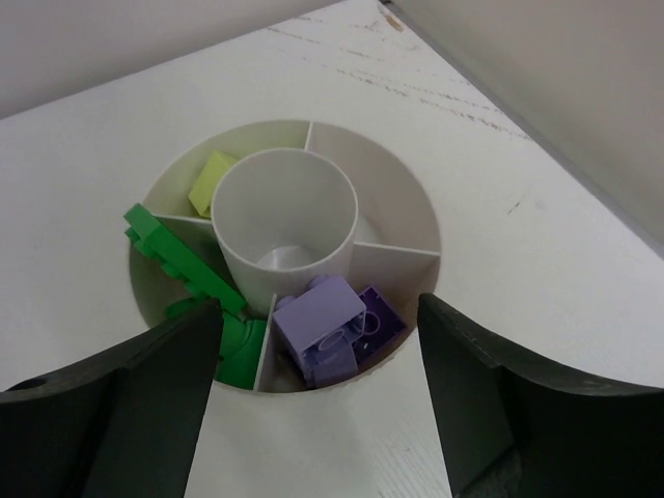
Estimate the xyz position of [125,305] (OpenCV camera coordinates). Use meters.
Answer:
(-0.139, 0.036, 0.270)

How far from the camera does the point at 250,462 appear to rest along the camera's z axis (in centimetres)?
23.2

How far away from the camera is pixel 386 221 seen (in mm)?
246

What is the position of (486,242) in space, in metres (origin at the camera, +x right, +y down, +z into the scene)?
(0.114, -0.007, 0.308)

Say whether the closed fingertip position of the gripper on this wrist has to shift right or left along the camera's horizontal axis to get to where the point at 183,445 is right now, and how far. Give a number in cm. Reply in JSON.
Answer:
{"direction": "left", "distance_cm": 3.6}

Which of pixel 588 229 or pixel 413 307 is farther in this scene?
pixel 588 229

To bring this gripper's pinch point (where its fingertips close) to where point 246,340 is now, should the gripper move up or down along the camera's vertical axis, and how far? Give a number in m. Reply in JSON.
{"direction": "down", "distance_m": 0.023}

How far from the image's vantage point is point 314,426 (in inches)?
9.55

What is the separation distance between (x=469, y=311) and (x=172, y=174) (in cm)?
20.7

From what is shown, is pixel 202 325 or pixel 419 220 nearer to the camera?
pixel 202 325

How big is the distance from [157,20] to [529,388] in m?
0.420

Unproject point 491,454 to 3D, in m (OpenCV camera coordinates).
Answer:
(0.031, 0.040, 0.081)

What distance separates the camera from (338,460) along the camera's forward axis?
23.5 centimetres

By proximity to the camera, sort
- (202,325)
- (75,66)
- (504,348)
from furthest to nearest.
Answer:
(75,66)
(202,325)
(504,348)

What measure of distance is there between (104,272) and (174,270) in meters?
0.129

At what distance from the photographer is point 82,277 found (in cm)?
27.8

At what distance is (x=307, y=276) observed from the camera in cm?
16.8

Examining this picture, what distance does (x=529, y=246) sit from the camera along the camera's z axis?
30.8 cm

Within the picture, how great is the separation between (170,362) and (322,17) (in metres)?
0.423

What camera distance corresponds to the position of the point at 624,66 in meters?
0.302

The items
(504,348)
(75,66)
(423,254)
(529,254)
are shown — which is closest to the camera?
(504,348)

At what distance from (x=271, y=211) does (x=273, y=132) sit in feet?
0.180

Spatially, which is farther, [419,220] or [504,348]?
[419,220]

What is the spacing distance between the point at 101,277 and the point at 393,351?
21.3 centimetres

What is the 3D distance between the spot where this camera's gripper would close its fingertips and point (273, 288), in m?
0.033

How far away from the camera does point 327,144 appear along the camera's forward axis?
23.4 cm

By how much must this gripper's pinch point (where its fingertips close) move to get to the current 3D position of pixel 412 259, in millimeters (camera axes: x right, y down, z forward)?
(43, -15, 49)
